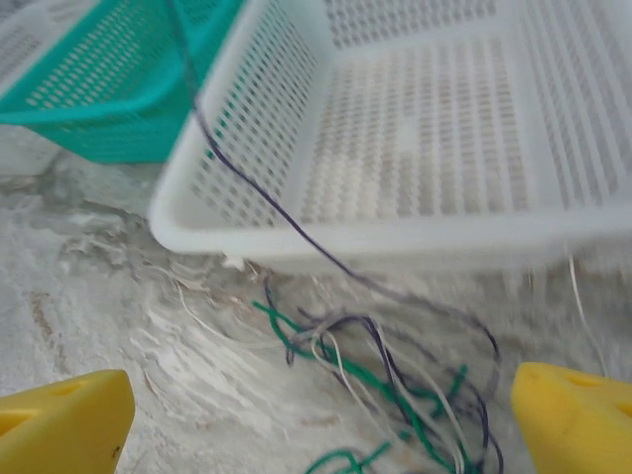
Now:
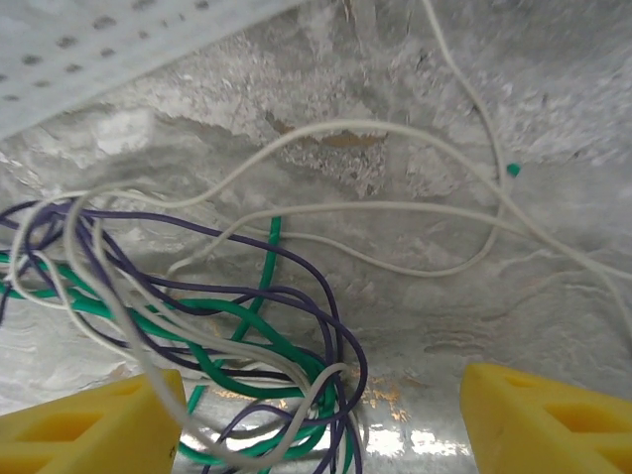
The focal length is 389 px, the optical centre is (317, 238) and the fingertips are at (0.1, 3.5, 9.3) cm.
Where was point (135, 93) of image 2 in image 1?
[401, 278]
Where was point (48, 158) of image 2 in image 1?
[340, 290]
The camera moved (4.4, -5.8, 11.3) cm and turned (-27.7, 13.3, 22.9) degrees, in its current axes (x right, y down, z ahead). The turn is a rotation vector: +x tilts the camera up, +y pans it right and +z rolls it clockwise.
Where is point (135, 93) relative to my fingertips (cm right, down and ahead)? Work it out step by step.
Same point in image 1: (401, 278)
Lens distortion: small
Without the rotation = (401, 278) rotated by (27.7, -13.3, -22.9) degrees = (283, 67)
Disparity in x = 283 − 135 = 148 px
Pixels from centre = 283 − 317 = -34 px
Depth = (focal length × move right − pixels from centre × move ahead) / disparity = (389 × 4.4 − (-34) × 11.3) / 148 = (1711.6 − (-384.2)) / 148 = 2095.8 / 148 = 14.2 cm
Right of the camera = (x − centre x) × depth / focal length = (135 − 317) × 14.2 / 389 = -6.6 cm
Down from the camera = (y − centre y) × depth / focal length = (93 − 238) × 14.2 / 389 = -5.3 cm
From the fingertips = (right, down, depth) − fingertips = (-6.6, -5.3, 14.2) − (0.1, 3.5, 9.3) = (-6.7, -8.8, 4.9) cm
Is that point where the fingertips would close? no
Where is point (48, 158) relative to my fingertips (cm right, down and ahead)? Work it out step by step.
Same point in image 1: (340, 290)
Lens distortion: small
Without the rotation = (340, 290) rotated by (27.7, -13.3, -22.9) degrees = (228, 105)
Disparity in x = 228 − 48 = 180 px
Pixels from centre = 228 − 317 = -89 px
Depth = (focal length × move right − pixels from centre × move ahead) / disparity = (389 × 4.4 − (-89) × 11.3) / 180 = (1711.6 − (-1005.7)) / 180 = 2717.3 / 180 = 15.1 cm
Right of the camera ≈ -10.6 cm
Down from the camera ≈ -3.2 cm
From the fingertips = (right, down, depth) − fingertips = (-10.6, -3.2, 15.1) − (0.1, 3.5, 9.3) = (-10.7, -6.7, 5.8) cm
Is that point where the fingertips would close? no
